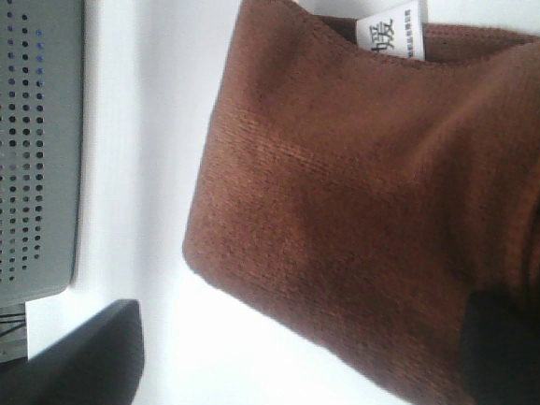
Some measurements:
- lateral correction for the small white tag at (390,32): right
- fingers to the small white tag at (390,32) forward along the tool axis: 7 centimeters
